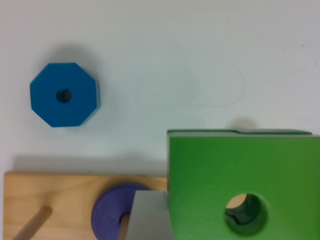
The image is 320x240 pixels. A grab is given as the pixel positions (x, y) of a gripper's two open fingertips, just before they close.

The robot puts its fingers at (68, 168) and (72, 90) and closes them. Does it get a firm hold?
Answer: No

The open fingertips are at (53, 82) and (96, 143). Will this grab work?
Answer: No

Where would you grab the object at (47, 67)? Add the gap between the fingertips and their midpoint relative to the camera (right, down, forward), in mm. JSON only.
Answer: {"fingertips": [[64, 134], [72, 55]], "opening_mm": 90, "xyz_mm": [-105, -28, 351]}

